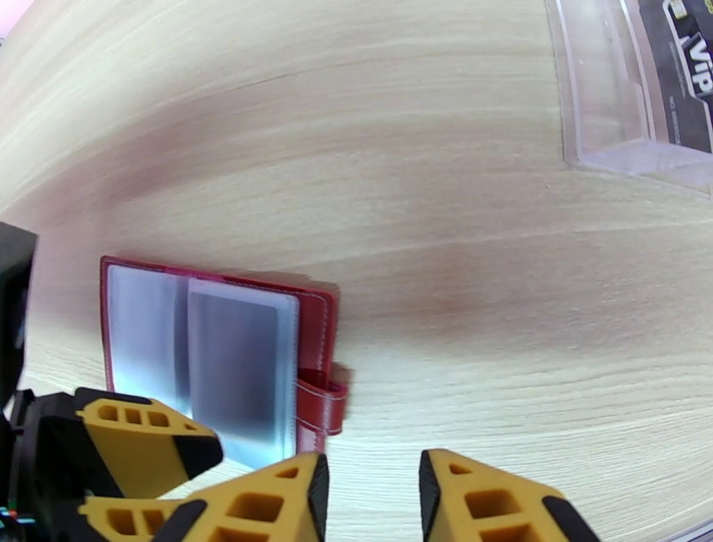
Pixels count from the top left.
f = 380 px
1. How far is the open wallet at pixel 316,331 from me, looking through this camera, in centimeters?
roughly 16.2 centimeters
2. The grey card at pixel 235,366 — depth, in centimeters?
roughly 16.3 centimeters
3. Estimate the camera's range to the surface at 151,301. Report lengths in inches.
roughly 6.8 inches
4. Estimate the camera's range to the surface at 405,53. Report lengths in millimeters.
roughly 150 millimeters
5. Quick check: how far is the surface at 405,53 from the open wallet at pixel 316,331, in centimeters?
roughly 13.4 centimeters
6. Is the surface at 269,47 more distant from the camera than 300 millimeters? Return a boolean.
false
